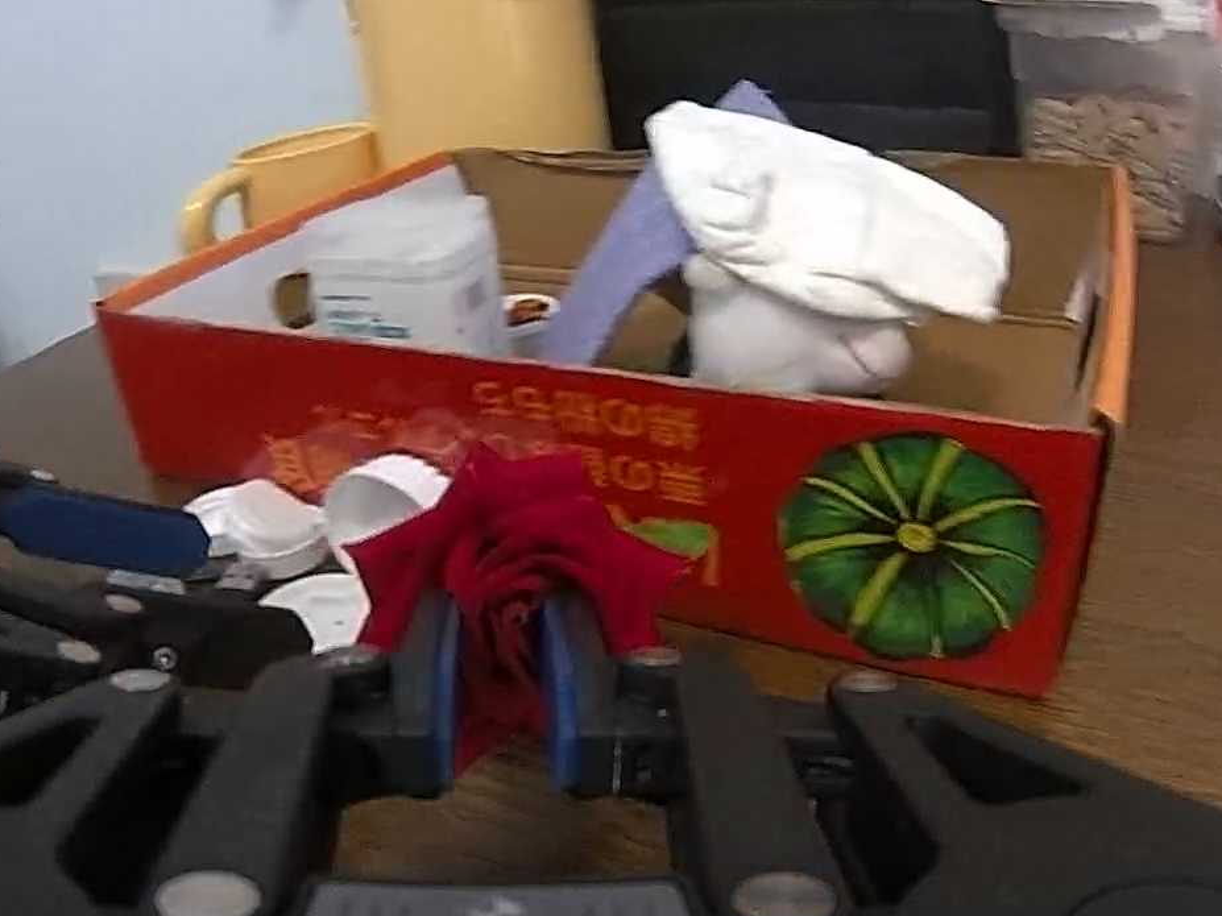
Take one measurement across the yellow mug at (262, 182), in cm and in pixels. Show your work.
Physical size ≈ 12.9 cm
Opposite edges: (181, 216), (376, 136)
Size in pixels = √((376 − 181)² + (216 − 136)²) = 211 px
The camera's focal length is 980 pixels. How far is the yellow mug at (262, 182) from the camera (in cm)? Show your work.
Depth = focal length × physical size / size in pixels = 980 × 12.9 / 211 = 59.9 cm
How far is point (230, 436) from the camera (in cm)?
32.0
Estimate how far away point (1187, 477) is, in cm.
25.3
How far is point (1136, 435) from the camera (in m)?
0.280
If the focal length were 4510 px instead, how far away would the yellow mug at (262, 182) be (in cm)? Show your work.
Depth = focal length × physical size / size in pixels = 4510 × 12.9 / 211 = 275.7 cm
